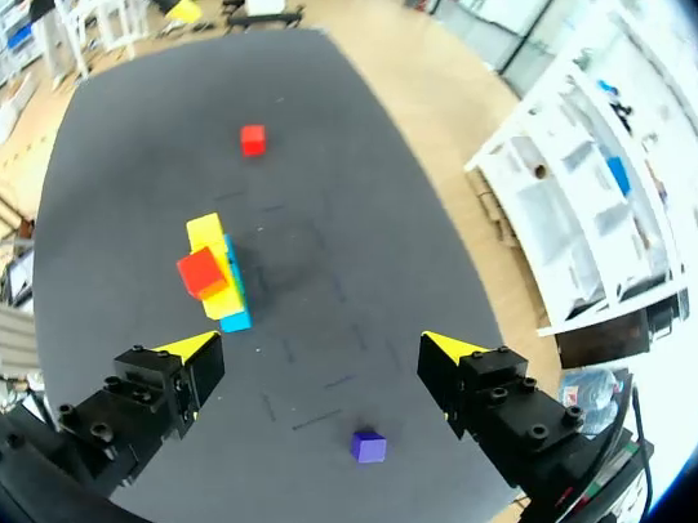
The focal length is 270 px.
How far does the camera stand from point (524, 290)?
4.389 feet

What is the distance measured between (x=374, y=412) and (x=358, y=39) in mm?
2467

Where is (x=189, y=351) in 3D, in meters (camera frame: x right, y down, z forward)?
(-0.057, 0.034, 0.083)

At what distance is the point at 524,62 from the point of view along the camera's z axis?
6.151 feet

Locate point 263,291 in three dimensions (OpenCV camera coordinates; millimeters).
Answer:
(-99, 37, 310)

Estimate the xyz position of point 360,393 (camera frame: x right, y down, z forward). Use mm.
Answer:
(16, 159, 300)

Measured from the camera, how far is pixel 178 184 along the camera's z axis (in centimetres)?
31.8

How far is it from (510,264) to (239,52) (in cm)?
156.4

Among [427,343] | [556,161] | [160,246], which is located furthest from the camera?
[556,161]

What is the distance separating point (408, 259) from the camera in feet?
1.222

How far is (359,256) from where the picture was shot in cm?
35.5

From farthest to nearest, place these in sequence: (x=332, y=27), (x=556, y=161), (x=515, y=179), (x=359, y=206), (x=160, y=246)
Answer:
1. (x=332, y=27)
2. (x=515, y=179)
3. (x=556, y=161)
4. (x=359, y=206)
5. (x=160, y=246)

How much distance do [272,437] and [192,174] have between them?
361 mm

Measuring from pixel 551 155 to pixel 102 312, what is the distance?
155.8 centimetres

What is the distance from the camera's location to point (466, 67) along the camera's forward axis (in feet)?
6.663

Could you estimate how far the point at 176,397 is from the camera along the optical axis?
0.063m

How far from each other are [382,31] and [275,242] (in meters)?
2.648

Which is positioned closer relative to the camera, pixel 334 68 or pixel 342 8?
pixel 334 68

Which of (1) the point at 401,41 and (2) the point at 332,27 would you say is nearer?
(2) the point at 332,27

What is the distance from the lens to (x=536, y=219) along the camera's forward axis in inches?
51.33

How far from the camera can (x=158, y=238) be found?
0.950ft

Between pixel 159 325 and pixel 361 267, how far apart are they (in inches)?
10.45
